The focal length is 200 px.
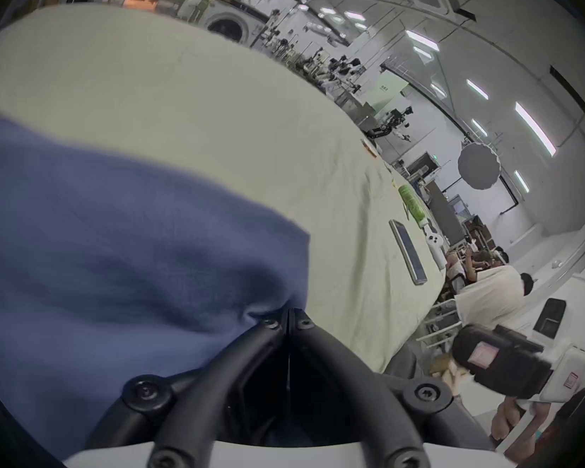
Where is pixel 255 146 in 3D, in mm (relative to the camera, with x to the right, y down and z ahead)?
(-45, -106, 225)

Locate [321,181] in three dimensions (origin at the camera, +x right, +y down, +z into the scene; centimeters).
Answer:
(4.4, -7.9, 29.1)

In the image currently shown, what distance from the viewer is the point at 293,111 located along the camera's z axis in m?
0.40

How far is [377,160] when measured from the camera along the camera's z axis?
0.78m

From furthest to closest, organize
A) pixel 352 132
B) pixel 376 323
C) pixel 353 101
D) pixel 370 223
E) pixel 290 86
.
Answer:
1. pixel 353 101
2. pixel 352 132
3. pixel 290 86
4. pixel 370 223
5. pixel 376 323

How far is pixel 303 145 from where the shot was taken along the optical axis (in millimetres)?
323

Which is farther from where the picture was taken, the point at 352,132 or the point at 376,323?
the point at 352,132

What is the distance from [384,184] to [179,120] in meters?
0.59

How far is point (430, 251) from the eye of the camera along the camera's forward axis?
0.58m

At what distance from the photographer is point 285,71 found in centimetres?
73.4

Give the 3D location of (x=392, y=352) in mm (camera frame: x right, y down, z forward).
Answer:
(128, 154, 209)

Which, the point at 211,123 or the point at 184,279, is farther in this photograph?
the point at 211,123

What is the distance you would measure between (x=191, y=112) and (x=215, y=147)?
62 millimetres

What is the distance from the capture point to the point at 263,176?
0.21 meters

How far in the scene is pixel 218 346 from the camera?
0.358 ft

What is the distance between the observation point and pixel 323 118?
0.55 meters

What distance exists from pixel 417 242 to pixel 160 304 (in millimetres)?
601

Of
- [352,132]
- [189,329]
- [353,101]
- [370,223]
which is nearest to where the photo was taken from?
[189,329]

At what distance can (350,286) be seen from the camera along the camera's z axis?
21.5 cm

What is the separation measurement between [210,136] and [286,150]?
0.12 m

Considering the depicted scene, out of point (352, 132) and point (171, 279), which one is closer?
point (171, 279)

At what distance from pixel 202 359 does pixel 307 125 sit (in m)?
0.45

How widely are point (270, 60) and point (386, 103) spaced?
4928 millimetres
